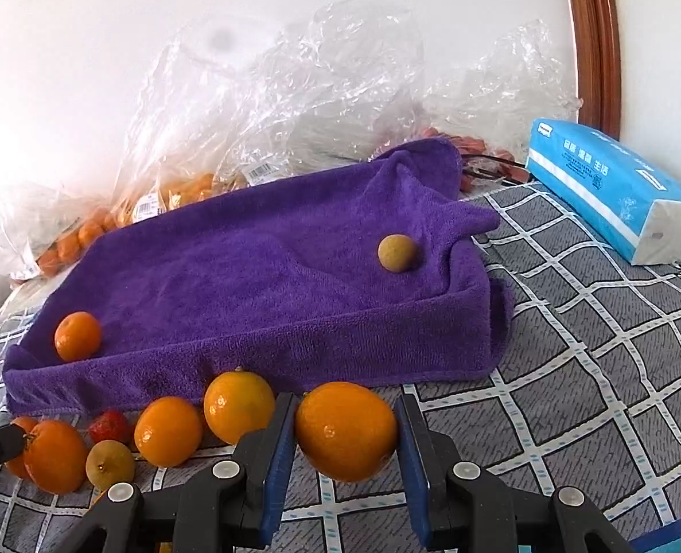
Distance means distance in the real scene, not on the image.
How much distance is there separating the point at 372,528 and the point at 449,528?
0.065 meters

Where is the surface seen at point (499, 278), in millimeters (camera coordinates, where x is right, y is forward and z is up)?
(89, 185, 0)

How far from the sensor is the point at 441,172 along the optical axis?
0.306 meters

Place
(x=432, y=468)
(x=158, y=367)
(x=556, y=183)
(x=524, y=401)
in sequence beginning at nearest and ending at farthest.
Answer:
1. (x=432, y=468)
2. (x=524, y=401)
3. (x=158, y=367)
4. (x=556, y=183)

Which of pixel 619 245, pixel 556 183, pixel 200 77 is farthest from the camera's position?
pixel 200 77

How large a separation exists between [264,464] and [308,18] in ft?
1.590

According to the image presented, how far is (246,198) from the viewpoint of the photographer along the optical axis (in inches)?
12.62

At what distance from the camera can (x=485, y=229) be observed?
0.188m

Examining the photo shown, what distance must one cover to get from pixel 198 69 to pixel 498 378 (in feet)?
1.361

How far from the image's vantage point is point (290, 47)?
0.373m

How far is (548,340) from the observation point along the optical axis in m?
0.150

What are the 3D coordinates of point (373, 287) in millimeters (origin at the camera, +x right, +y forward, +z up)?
(20, 216, -6)

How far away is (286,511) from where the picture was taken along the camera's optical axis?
0.116 meters

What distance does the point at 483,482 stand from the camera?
65mm

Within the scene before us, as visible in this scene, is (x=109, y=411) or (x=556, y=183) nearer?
(x=109, y=411)

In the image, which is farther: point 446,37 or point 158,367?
point 446,37

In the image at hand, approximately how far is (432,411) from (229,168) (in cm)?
31.2

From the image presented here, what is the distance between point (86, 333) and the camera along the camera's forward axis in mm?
206

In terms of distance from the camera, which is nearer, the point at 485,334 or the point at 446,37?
the point at 485,334

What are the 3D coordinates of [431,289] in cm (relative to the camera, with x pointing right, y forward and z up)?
(5.2, 19.7, -0.7)

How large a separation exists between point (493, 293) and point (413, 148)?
195 millimetres

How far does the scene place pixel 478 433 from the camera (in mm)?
128

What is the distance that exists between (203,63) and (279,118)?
4.87 inches
